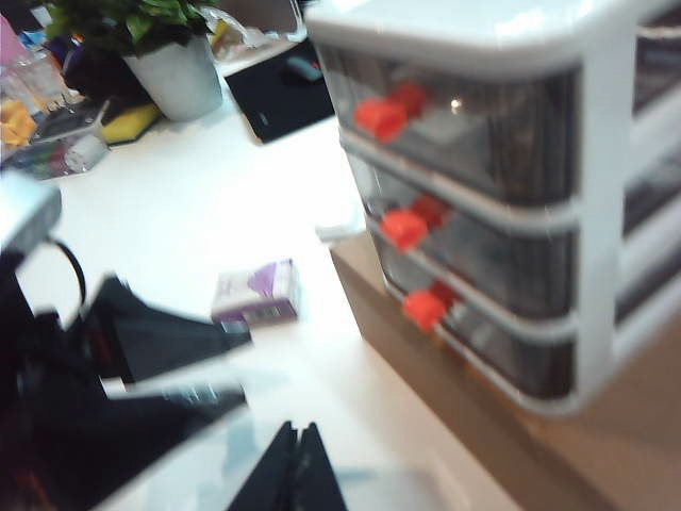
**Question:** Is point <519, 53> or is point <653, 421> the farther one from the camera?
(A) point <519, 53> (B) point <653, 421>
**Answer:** (B) point <653, 421>

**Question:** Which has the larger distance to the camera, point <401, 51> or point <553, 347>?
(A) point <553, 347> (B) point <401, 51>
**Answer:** (A) point <553, 347>

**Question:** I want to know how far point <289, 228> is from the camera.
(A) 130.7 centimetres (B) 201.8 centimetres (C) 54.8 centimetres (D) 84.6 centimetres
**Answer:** (C) 54.8 centimetres

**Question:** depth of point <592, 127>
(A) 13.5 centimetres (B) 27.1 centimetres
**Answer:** (A) 13.5 centimetres

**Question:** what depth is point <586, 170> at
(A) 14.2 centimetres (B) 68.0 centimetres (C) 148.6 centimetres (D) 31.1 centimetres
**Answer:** (A) 14.2 centimetres

